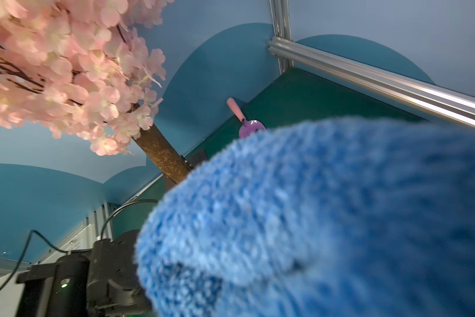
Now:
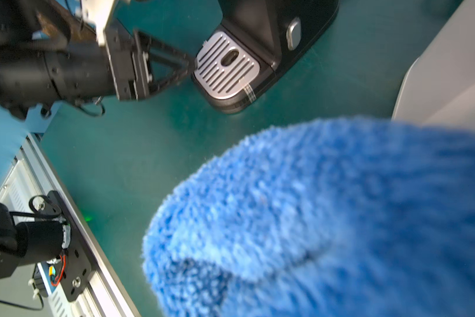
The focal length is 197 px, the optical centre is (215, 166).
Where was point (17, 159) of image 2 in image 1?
[88, 221]
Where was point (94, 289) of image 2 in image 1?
out of view
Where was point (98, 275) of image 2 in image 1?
out of view
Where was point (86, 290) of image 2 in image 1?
out of view
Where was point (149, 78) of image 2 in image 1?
hidden
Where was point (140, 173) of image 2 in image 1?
hidden
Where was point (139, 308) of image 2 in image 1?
out of view
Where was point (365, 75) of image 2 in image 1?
out of view
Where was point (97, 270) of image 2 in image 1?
out of view
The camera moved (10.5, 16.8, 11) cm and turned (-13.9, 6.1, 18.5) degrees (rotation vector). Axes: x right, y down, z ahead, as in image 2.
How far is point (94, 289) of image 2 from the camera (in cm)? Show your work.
In image 1: out of view, so can't triangulate
Estimated depth ≈ 30.6 cm
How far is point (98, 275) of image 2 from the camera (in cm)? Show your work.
In image 1: out of view, so can't triangulate
Estimated depth ≈ 30.9 cm
